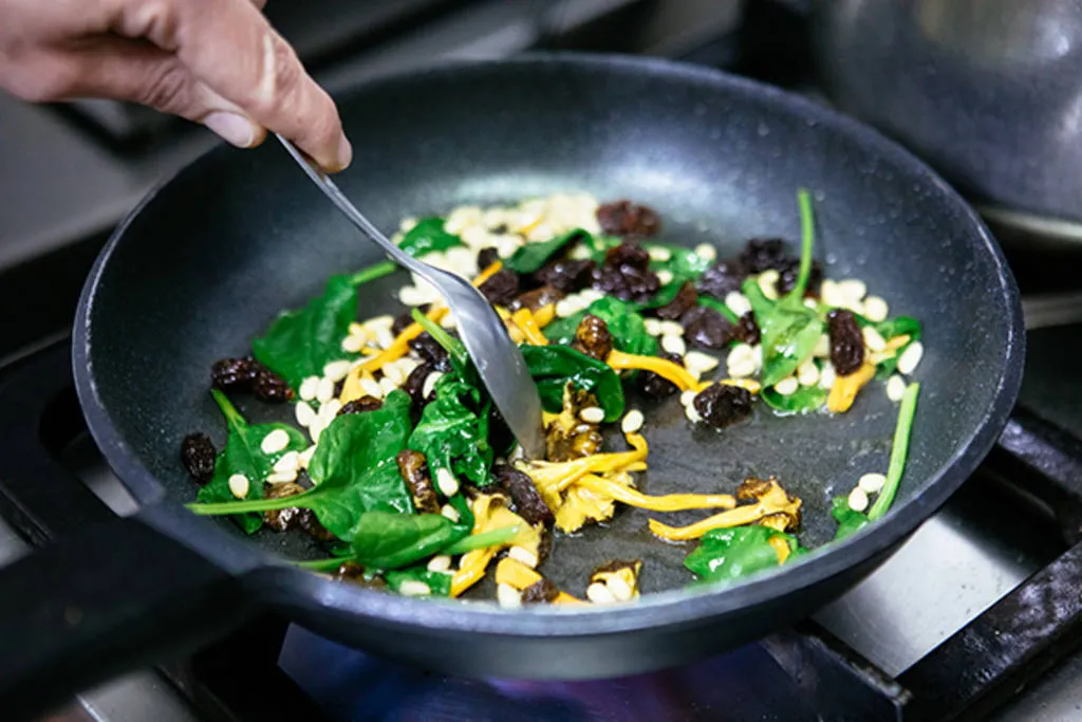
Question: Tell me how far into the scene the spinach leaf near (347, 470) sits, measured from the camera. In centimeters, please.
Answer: The camera is 49.1 centimetres from the spinach leaf near (347, 470).

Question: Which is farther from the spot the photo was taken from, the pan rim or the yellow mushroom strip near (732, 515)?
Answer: The farther one is the yellow mushroom strip.

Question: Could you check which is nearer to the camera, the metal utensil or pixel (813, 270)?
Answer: That would be the metal utensil.

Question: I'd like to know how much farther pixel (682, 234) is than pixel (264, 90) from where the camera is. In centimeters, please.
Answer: Close to 14.9 centimetres.

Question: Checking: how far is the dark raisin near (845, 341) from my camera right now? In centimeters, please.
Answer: Roughly 53.7 centimetres.

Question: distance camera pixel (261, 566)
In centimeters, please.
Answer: 40.1 centimetres, roughly.

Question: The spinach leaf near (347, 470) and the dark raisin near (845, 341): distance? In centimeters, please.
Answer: It comes to 16.6 centimetres.

